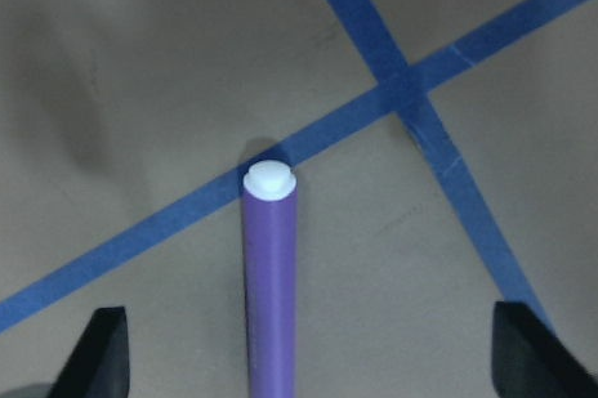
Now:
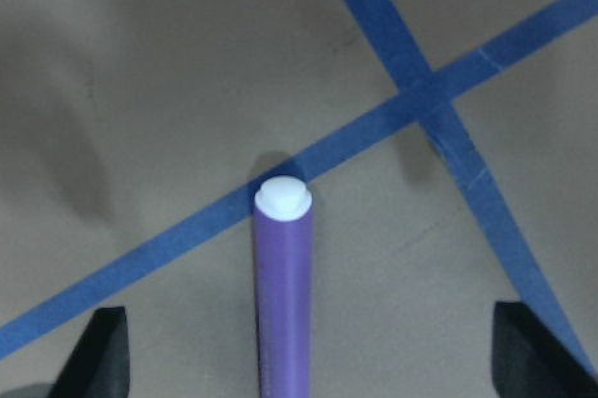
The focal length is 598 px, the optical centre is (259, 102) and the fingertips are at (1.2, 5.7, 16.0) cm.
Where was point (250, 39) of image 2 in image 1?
[241, 32]
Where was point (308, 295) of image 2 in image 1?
[293, 273]
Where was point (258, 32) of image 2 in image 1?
[248, 26]
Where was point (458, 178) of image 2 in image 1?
[433, 165]
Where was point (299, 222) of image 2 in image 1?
[284, 203]
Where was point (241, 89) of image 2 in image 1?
[232, 78]
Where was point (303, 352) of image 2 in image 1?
[288, 329]
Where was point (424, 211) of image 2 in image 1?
[402, 196]
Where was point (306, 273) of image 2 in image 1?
[291, 251]
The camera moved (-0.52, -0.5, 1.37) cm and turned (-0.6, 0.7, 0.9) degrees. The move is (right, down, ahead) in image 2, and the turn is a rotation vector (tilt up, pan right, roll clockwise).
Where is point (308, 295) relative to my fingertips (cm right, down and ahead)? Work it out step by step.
Match in image 1: (293, 273)
Lens distortion: small
Corrected for the turn = (293, 273) rotated by (0.6, -0.7, -0.9) degrees = (288, 266)
Shift in y = 266 - 295 = -29 px
Pixels from centre = 266 - 102 = 164 px
Depth = (focal length * move down - pixels from centre * move ahead) / shift = (598 * (-0.5) - 164 * 1.37) / (-29) = (-299 - 224.68) / (-29) = -523.68 / (-29) = 18.1 cm
Right of the camera = (x - centre x) * depth / focal length = (308 - 259) * 18.1 / 598 = 1.5 cm
Down from the camera = (y - centre y) * depth / focal length = (295 - 102) * 18.1 / 598 = 5.8 cm
From the fingertips = (right, down, depth) - fingertips = (1.5, 5.8, 18.1) - (1.2, 5.7, 16.0) = (0.3, 0.1, 2.1) cm
Is that point where the fingertips would close? no
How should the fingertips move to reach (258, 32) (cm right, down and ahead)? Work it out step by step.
Match in image 1: (248, 26)
Lens distortion: small
Corrected for the turn = (248, 26) rotated by (0.6, -0.7, -0.9) degrees = (239, 20)
Shift in x = 239 - 258 = -19 px
Pixels from centre = 239 - 259 = -20 px
Depth = (focal length * move right - pixels from centre * move ahead) / shift = (598 * (-0.52) - (-20) * 1.37) / (-19) = (-310.96 - (-27.4)) / (-19) = -283.56 / (-19) = 14.9 cm
Right of the camera = (x - centre x) * depth / focal length = (258 - 259) * 14.9 / 598 = 0.0 cm
Down from the camera = (y - centre y) * depth / focal length = (32 - 102) * 14.9 / 598 = -1.7 cm
From the fingertips = (right, down, depth) - fingertips = (0.0, -1.7, 14.9) - (1.2, 5.7, 16.0) = (-1.2, -7.4, -1.1) cm
Is that point where the fingertips would close? no
